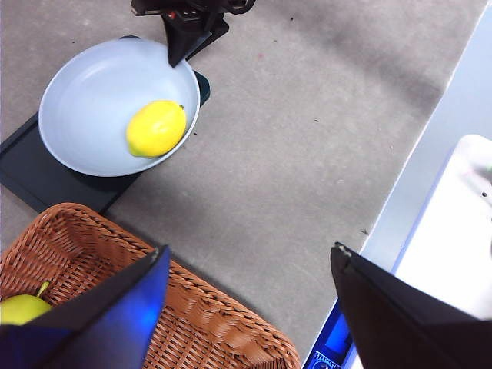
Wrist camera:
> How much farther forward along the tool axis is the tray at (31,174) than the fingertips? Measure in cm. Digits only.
29.6
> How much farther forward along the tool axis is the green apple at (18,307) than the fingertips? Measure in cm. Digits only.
13.6
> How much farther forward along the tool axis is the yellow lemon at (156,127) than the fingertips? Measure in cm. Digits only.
28.9
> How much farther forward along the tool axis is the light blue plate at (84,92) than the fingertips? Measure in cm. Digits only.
37.8
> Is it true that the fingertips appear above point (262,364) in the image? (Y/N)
Y.
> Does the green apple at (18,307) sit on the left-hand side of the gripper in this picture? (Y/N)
Y.
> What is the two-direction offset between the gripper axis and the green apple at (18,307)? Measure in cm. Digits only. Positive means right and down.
-20.5, 13.8
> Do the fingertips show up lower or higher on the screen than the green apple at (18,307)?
Higher.
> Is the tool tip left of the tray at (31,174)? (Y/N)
N.
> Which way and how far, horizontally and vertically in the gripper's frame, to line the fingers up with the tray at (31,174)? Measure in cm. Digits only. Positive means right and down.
-27.2, 6.7
